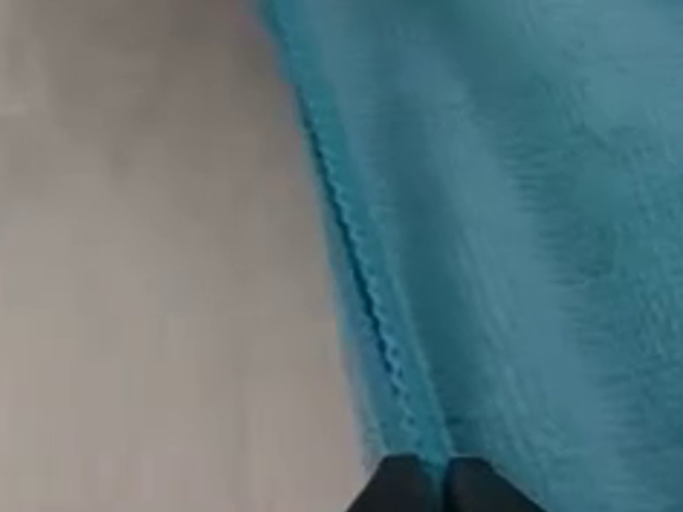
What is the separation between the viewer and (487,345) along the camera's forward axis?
0.438ft

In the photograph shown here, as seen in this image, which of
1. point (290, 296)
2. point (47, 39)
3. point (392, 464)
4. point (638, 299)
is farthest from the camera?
point (47, 39)

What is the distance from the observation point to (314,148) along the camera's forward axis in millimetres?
155

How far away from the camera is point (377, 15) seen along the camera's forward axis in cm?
16.6

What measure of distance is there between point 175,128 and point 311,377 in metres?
0.059

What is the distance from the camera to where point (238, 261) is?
0.163 m

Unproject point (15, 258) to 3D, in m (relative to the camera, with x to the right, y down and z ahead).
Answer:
(-0.063, 0.001, 0.184)

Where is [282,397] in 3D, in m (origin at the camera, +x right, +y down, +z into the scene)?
(-0.010, 0.023, 0.151)

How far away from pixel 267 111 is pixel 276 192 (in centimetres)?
1.7

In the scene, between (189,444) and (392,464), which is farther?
(189,444)

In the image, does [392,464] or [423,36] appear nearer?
[392,464]

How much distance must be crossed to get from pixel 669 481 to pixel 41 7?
16.1cm

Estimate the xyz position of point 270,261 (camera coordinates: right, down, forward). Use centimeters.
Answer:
(-1.2, 0.1, 16.1)

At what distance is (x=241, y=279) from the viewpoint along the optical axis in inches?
6.37

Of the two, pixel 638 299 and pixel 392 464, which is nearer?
pixel 392 464

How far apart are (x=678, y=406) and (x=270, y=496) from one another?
63 mm

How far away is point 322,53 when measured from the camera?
0.164 m

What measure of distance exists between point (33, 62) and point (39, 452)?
0.278ft

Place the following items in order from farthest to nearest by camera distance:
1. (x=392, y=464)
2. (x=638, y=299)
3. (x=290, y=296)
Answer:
(x=290, y=296)
(x=638, y=299)
(x=392, y=464)

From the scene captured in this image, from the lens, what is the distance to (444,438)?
0.130 m

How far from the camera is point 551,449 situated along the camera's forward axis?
125 mm

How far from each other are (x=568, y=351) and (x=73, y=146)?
10.9 cm

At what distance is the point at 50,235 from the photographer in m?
0.183
